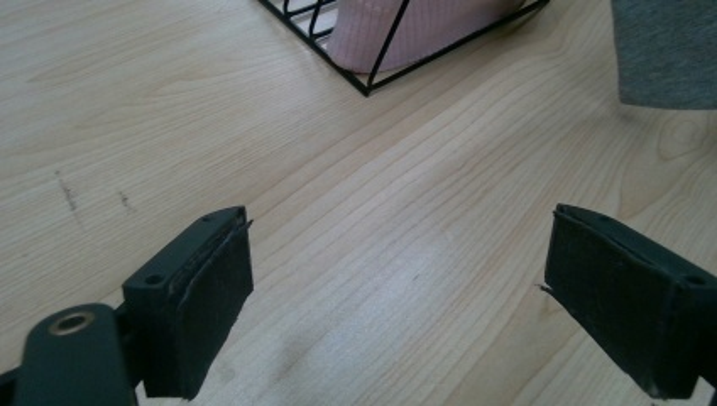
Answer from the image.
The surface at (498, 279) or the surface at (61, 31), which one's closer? The surface at (498, 279)
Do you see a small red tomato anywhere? No
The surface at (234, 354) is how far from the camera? 14.3 cm
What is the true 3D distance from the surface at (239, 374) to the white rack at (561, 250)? White rack not found
